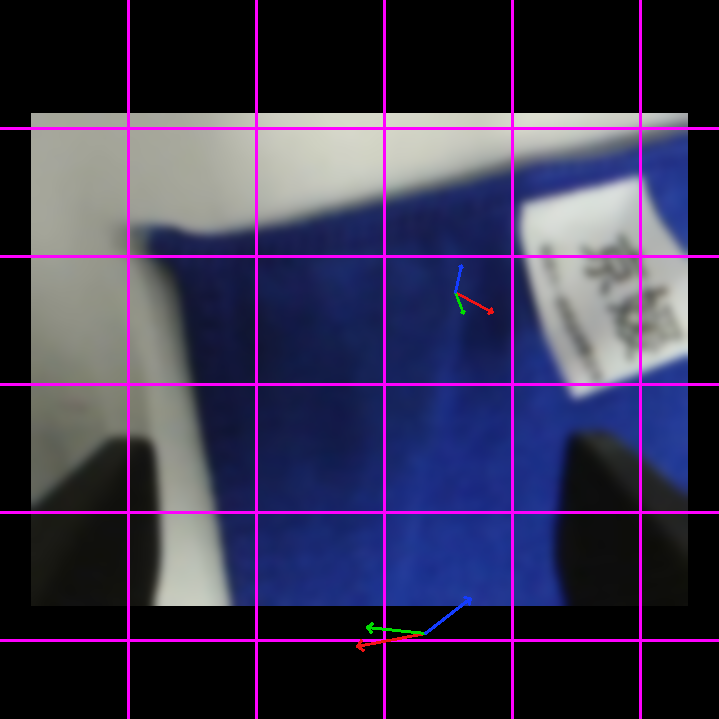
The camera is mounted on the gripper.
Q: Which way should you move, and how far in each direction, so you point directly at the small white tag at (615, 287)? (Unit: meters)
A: 0.043 meters to the right, 0.019 meters up
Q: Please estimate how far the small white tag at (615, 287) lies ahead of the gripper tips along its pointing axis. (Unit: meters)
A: 0.031 meters
